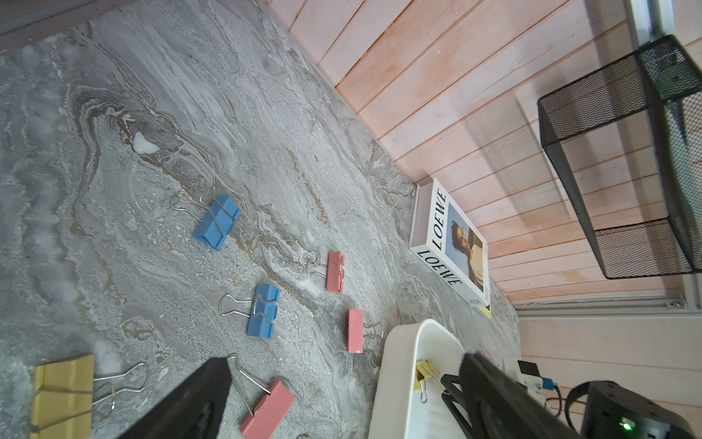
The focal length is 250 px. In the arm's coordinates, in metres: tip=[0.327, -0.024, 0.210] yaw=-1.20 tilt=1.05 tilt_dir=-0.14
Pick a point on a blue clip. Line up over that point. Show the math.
Blue clip: at (264, 308)
Where the gripper would land: (209, 345)
Error right in the image: about 0.042 m
Error up in the image: about 0.033 m
Image right, in the arm's axes = (cos(yaw), sin(yaw)) = (cos(-1.20), sin(-1.20)) = (0.362, -0.932)
Image up, in the arm's axes = (-sin(yaw), cos(yaw)) = (0.932, 0.362)
Move = error right * image right + error up * image up = 0.042 * (0.362, -0.932) + 0.033 * (0.932, 0.362) = (0.046, -0.027) m
Target = tip + move = (0.327, -0.024) + (0.046, -0.027) = (0.373, -0.051) m
Distance to move = sqrt(0.046^2 + (-0.027)^2) = 0.053 m
Lined up before moving (within 0.02 m)? 0.053 >= 0.02, so no
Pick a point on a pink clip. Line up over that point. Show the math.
Pink clip: at (337, 259)
Where the gripper would land: (209, 345)
Error right in the image: about 0.137 m
Error up in the image: about 0.097 m
Image right, in the arm's axes = (cos(yaw), sin(yaw)) = (cos(-1.20), sin(-1.20)) = (0.362, -0.932)
Image up, in the arm's axes = (-sin(yaw), cos(yaw)) = (0.932, 0.362)
Move = error right * image right + error up * image up = 0.137 * (0.362, -0.932) + 0.097 * (0.932, 0.362) = (0.140, -0.093) m
Target = tip + move = (0.327, -0.024) + (0.140, -0.093) = (0.467, -0.117) m
Distance to move = sqrt(0.140^2 + (-0.093)^2) = 0.168 m
Lined up before moving (within 0.02 m)? 0.168 >= 0.02, so no
